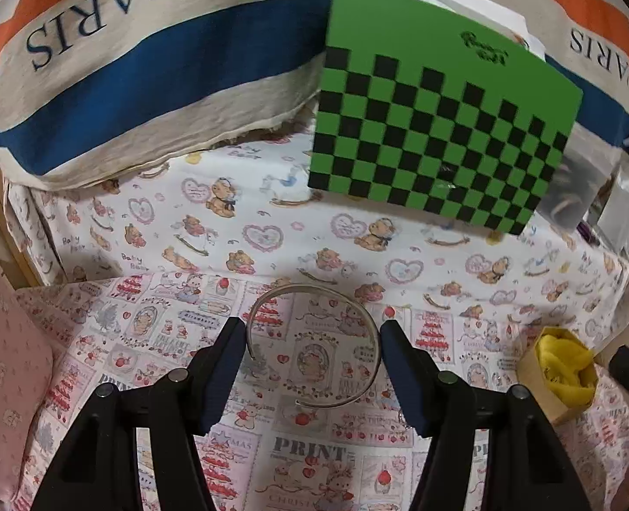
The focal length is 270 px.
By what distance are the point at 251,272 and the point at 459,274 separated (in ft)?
0.686

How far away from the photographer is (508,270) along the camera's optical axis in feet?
0.727

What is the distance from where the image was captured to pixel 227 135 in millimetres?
198

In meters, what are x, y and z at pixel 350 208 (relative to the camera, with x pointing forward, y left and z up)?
(0.204, -0.028, 0.036)

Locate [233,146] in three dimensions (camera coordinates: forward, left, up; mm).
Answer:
(209, 70, 93)

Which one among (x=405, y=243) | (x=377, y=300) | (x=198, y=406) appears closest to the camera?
(x=198, y=406)

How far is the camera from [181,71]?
0.134 metres

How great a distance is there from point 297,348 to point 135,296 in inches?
7.79

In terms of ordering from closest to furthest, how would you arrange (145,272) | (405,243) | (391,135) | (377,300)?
(391,135), (405,243), (377,300), (145,272)

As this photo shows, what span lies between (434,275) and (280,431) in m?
0.196

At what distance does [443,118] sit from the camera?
0.127 m

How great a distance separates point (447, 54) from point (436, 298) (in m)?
0.233

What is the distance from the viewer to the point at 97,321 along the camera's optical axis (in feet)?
0.727

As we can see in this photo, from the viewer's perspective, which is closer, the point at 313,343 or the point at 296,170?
the point at 296,170

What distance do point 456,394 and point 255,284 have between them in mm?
237

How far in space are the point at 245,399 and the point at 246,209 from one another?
157mm

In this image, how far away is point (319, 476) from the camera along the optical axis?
5.71 inches

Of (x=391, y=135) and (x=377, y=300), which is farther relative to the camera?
(x=377, y=300)

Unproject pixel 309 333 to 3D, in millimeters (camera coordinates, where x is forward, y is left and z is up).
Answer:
(246, 5, -74)

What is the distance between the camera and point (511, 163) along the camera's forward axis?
13.4 centimetres

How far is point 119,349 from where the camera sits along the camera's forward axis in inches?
7.94

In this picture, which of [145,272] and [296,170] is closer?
[296,170]

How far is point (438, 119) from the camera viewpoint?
0.128 meters
